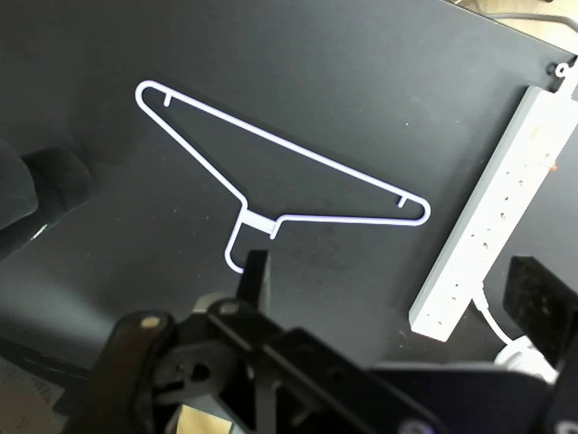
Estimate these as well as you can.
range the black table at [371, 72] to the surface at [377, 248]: 0.222 metres
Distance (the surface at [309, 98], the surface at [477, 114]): 0.190 metres
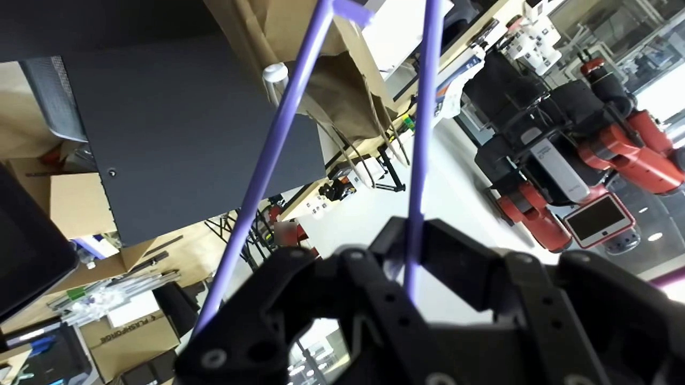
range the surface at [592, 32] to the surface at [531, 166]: 3.809 metres
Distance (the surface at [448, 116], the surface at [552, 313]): 1.912 metres
